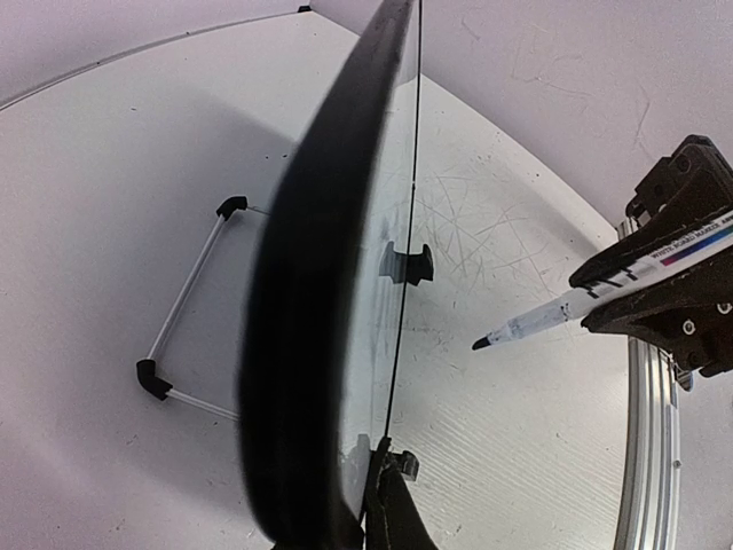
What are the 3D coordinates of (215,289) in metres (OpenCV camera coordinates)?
(-0.095, 0.014, 0.251)

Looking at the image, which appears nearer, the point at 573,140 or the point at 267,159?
the point at 267,159

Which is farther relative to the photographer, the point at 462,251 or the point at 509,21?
the point at 509,21

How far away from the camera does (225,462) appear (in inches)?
7.49

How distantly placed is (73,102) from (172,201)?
178 mm

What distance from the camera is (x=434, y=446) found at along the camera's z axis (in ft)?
0.80

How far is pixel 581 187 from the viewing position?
63.8cm

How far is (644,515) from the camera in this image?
0.26 metres

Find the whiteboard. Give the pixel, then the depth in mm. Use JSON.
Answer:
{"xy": [211, 315], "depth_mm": 238}

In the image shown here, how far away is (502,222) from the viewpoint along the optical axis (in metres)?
0.44

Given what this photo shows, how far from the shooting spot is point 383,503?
0.07 m

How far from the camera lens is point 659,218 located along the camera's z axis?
113 millimetres

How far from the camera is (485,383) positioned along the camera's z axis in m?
0.29

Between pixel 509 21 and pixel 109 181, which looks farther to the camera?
pixel 509 21

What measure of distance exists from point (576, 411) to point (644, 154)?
49.9 cm

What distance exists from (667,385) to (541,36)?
0.56 metres

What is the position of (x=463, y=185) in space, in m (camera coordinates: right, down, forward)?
(0.128, -0.099, 0.449)

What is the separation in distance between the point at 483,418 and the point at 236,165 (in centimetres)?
29.3
